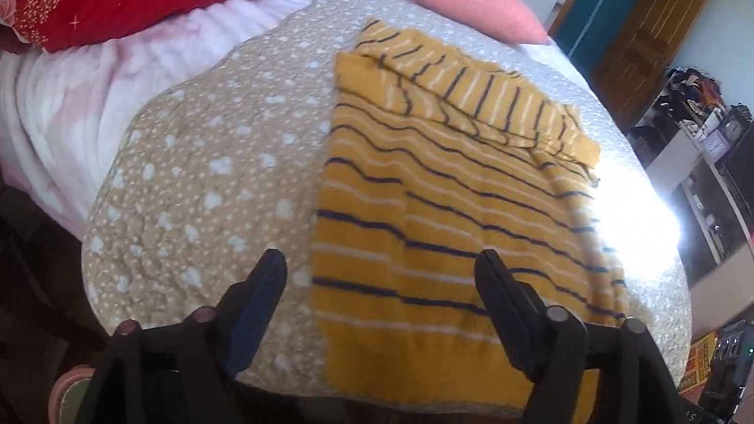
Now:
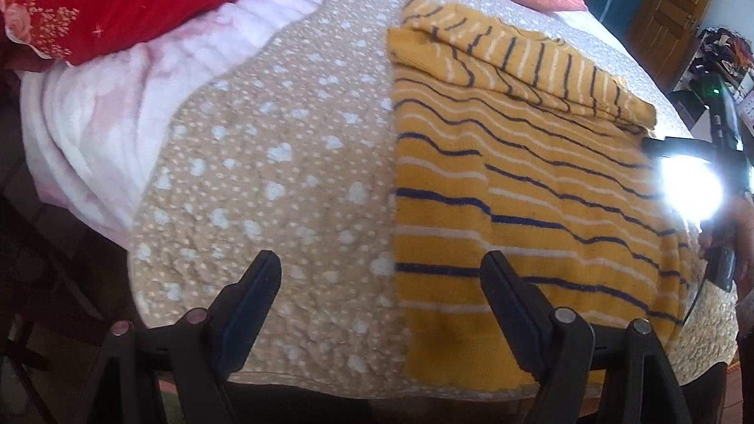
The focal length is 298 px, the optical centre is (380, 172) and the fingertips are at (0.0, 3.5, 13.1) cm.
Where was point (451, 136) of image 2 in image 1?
[379, 163]
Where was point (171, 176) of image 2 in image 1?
[125, 177]
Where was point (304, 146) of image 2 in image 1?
[242, 162]
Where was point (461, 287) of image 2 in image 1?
[371, 305]
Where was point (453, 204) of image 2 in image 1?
[367, 228]
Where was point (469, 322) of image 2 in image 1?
[379, 337]
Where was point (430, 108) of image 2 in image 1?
[363, 134]
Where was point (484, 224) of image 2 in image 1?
[396, 248]
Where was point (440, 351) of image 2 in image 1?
[353, 360]
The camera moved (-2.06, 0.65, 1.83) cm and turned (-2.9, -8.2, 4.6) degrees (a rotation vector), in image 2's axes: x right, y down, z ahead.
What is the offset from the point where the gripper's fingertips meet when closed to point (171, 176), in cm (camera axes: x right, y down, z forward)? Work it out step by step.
Match in image 1: (125, 177)
Lens distortion: too large to triangulate
Depth ~ 17.7 cm
Right of the camera ~ -15.1 cm
Down from the camera ~ 0.2 cm
From the fingertips = (right, down, depth) - fingertips = (-15.1, 0.2, 17.7) - (0.0, 3.5, 13.1) = (-15.1, -3.3, 4.6) cm
Would the fingertips close on that exact spot? no
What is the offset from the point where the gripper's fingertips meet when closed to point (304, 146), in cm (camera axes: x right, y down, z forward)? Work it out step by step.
Match in image 1: (242, 162)
Lens distortion: too large to triangulate
Depth ~ 19.8 cm
Right of the camera ~ -5.2 cm
Down from the camera ~ -1.8 cm
From the fingertips = (right, down, depth) - fingertips = (-5.2, -1.8, 19.8) - (0.0, 3.5, 13.1) = (-5.2, -5.3, 6.7) cm
Would the fingertips close on that exact spot? no
